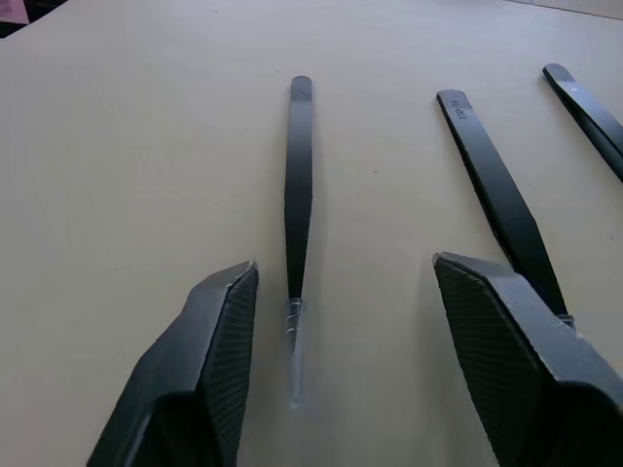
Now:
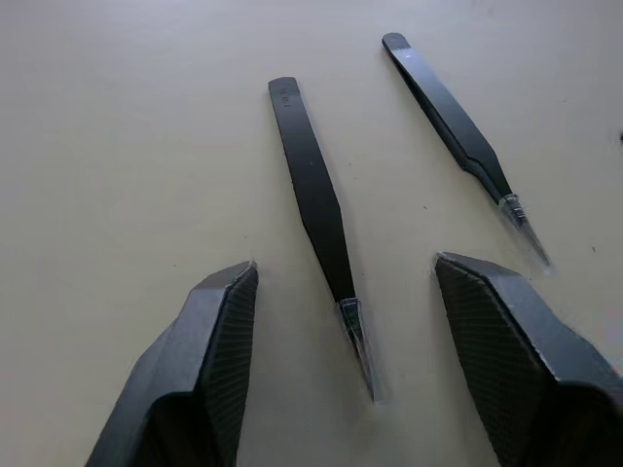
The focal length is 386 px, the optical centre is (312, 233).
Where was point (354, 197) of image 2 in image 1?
[535, 213]
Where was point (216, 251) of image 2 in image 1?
[408, 241]
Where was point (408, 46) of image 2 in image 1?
[572, 79]
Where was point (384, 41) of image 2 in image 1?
[545, 70]
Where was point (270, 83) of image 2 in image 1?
[439, 93]
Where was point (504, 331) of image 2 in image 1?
on the gripper
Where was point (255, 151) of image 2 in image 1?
[432, 153]
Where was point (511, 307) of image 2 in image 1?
on the gripper
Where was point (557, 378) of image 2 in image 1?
on the gripper
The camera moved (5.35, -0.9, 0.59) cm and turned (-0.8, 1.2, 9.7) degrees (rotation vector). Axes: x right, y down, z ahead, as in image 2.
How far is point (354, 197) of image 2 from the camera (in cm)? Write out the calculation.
Same point in image 1: (535, 213)
Lens distortion: small
With the camera's turn undone = (535, 213) rotated by (0.8, -1.2, -9.7) degrees = (518, 172)
Parallax in x = 518 − 354 = 164 px
Pixels from centre = 518 − 312 = 206 px
Depth = (focal length × move right − pixels from centre × move ahead) / parallax = (386 × 5.35 − 206 × 0.59) / 164 = (2065.1 − 121.54) / 164 = 1943.56 / 164 = 11.9 cm
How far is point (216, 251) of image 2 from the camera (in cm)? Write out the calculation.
Same point in image 1: (408, 241)
Lens distortion: small
With the camera's turn undone = (408, 241) rotated by (0.8, -1.2, -9.7) degrees = (399, 220)
Parallax in x = 399 − 216 = 183 px
Pixels from centre = 399 − 312 = 87 px
Depth = (focal length × move right − pixels from centre × move ahead) / parallax = (386 × 5.35 − 87 × 0.59) / 183 = (2065.1 − 51.33) / 183 = 2013.77 / 183 = 11.0 cm
